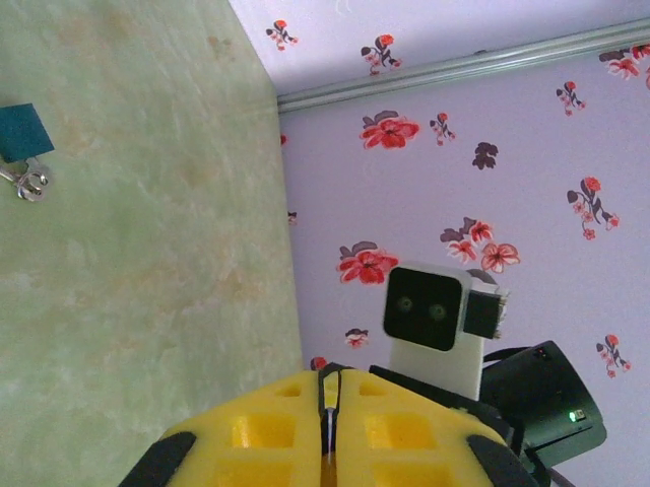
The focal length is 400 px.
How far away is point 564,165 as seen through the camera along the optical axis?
0.742 m

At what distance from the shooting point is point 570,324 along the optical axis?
69.4 centimetres

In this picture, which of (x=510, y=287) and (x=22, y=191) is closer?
(x=22, y=191)

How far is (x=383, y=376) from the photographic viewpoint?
0.726ft

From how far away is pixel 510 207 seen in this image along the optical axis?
74.6cm

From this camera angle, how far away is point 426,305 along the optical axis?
0.213 m

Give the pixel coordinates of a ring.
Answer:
(35, 183)

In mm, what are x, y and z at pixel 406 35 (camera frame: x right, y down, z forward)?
(145, -370, 704)

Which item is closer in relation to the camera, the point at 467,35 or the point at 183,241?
the point at 183,241

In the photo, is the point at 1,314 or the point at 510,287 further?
the point at 510,287

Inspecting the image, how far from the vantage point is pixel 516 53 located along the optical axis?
2.520ft

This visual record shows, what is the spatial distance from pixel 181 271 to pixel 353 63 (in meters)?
0.588

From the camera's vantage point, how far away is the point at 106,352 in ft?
0.784

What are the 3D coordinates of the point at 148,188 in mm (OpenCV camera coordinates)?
(-138, -43, 310)

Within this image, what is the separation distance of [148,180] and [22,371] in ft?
0.551

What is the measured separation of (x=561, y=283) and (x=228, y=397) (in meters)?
0.612

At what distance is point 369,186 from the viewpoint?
798 millimetres

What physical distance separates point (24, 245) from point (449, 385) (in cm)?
23.3
